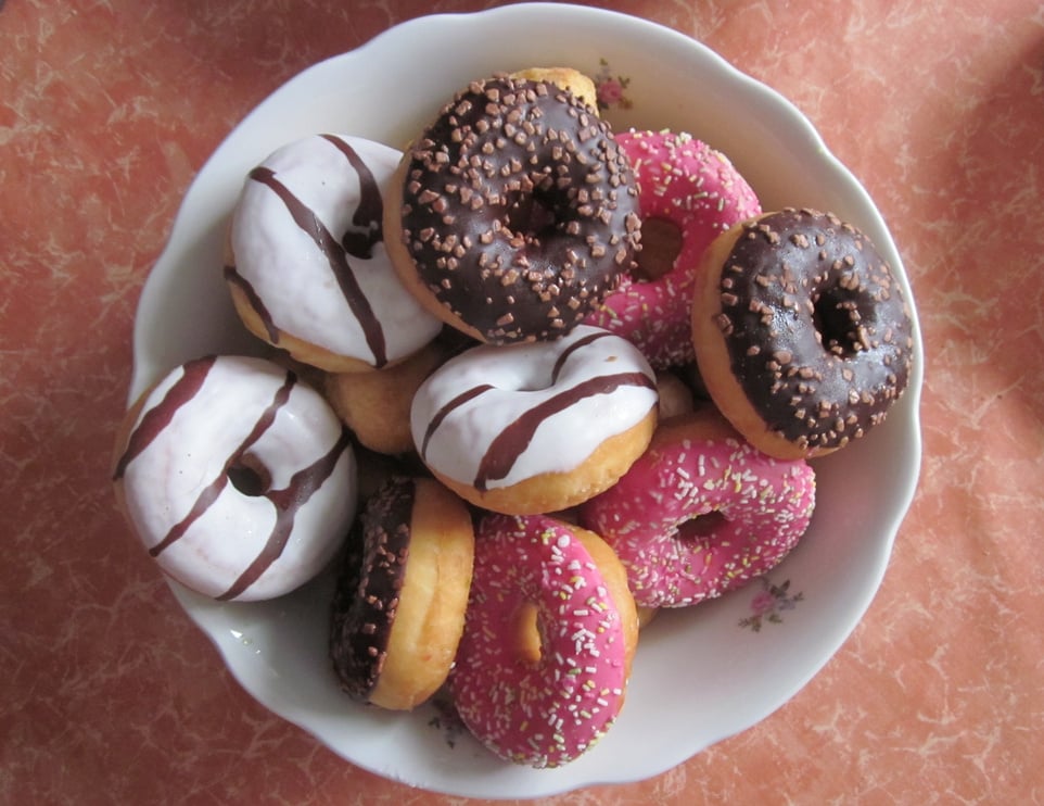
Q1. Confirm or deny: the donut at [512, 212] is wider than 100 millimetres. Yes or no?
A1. No.

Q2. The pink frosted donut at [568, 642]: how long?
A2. Roughly 80 millimetres.

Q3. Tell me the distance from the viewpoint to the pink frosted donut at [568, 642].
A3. Roughly 420 millimetres.

